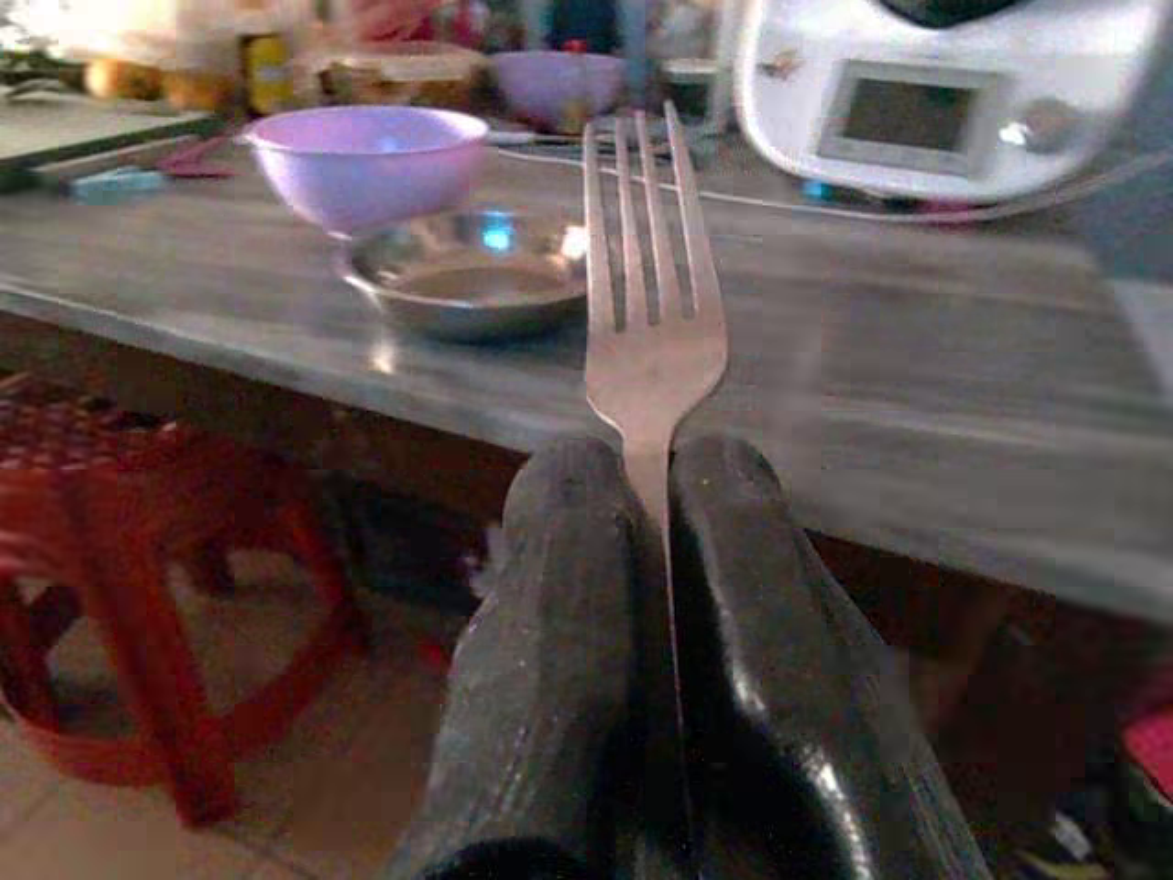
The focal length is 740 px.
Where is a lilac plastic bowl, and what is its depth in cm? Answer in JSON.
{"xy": [352, 169], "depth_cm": 40.0}
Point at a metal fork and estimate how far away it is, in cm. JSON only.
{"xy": [653, 358], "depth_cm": 11.4}
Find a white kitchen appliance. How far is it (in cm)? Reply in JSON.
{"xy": [926, 99], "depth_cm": 53.8}
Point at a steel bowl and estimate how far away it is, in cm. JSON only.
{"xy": [479, 274], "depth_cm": 38.9}
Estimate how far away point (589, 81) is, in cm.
73.3
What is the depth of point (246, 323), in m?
0.363
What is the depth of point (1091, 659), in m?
0.257
